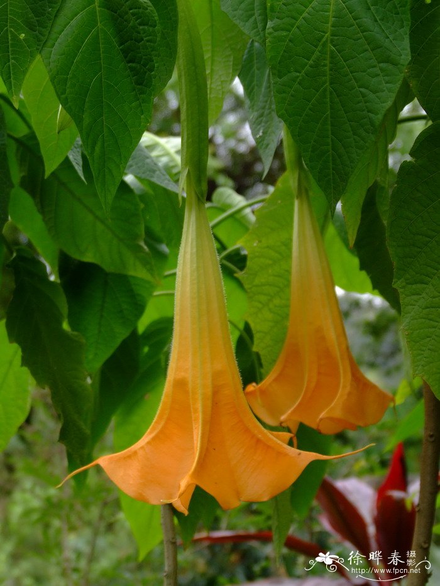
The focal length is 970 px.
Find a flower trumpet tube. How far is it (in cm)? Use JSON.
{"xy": [203, 402], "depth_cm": 54.9}
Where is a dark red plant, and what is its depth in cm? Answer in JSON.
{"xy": [355, 520], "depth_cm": 112.5}
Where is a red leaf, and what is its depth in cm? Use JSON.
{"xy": [344, 516], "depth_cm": 112.3}
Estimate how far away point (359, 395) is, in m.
0.600
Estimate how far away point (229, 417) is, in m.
0.548
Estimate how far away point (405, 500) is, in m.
1.061
